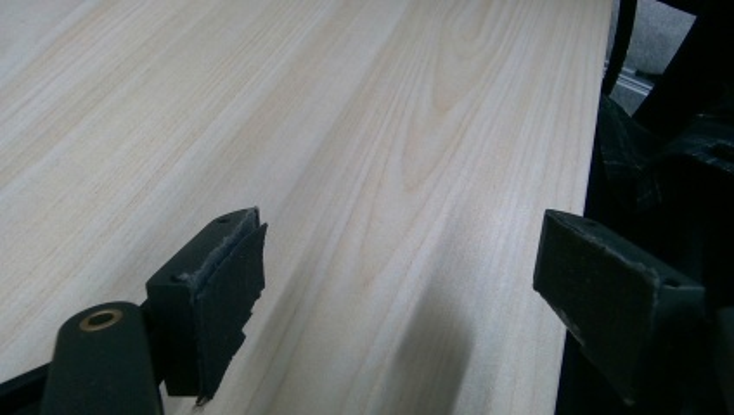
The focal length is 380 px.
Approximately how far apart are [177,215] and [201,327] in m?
0.076

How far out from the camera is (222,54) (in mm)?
162

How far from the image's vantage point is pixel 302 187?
0.139m

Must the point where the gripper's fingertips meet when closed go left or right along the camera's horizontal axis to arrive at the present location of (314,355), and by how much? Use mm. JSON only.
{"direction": "left", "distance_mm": 26}

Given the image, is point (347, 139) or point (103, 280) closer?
point (103, 280)

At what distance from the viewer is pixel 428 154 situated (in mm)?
154

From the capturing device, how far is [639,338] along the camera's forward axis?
0.064 meters

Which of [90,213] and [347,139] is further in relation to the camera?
[347,139]

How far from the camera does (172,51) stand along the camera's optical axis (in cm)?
15.9

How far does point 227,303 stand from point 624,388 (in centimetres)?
7.5

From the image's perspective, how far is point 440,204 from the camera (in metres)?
0.144

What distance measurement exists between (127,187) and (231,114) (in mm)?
46

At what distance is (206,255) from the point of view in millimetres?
71

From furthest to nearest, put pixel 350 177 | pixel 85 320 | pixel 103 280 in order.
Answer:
pixel 350 177
pixel 103 280
pixel 85 320

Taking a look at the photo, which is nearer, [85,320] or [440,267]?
[85,320]

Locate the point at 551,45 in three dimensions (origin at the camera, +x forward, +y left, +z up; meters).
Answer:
(0.196, -0.097, 0.085)

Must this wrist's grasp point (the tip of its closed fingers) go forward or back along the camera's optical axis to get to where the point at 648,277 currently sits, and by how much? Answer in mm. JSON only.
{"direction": "back", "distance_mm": 50}

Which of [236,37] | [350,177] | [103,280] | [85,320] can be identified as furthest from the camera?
[236,37]

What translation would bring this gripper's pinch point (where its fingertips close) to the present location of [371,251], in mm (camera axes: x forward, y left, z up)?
(19, 8, -8)

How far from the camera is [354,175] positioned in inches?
5.70

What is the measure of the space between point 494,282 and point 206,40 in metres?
0.156

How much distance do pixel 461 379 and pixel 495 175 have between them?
80 mm

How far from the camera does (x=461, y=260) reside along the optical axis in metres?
0.136

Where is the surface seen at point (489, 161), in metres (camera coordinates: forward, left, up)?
(0.157, -0.051, 0.019)

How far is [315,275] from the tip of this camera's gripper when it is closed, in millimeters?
33

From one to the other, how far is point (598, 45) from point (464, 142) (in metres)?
0.112

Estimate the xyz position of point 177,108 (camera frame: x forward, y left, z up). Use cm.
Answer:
(14.7, 7.5, 3.9)
